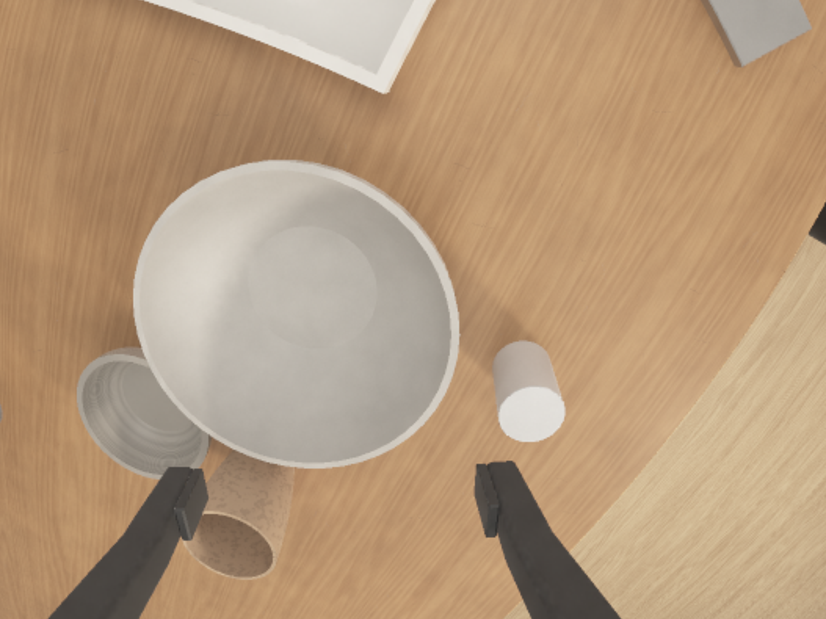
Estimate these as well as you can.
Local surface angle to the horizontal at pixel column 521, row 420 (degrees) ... 0
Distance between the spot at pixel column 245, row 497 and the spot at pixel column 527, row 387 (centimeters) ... 17
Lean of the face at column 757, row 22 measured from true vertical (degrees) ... 90
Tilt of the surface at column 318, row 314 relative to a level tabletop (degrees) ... 0
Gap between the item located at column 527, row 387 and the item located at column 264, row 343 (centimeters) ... 3
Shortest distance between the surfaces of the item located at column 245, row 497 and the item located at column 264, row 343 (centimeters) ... 2
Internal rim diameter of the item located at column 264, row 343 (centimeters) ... 16
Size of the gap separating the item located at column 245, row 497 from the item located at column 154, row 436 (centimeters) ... 1
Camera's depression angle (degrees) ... 66
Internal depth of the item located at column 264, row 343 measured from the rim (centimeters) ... 6
